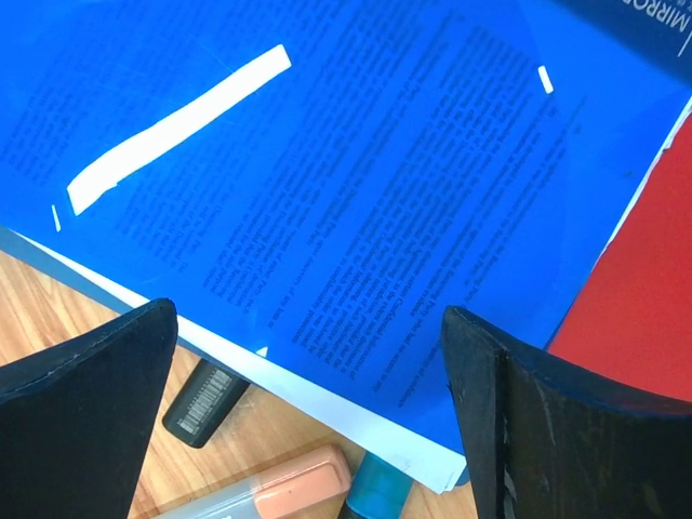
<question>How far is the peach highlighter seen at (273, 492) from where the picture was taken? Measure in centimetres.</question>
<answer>21.7 cm</answer>
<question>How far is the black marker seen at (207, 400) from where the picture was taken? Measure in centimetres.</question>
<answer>21.4 cm</answer>
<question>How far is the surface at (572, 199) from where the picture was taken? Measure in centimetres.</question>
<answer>21.0 cm</answer>
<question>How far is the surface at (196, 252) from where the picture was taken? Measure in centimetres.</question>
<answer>20.5 cm</answer>
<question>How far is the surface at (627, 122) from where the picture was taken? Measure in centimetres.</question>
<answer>20.8 cm</answer>
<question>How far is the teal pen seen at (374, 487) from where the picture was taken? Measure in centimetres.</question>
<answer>21.8 cm</answer>
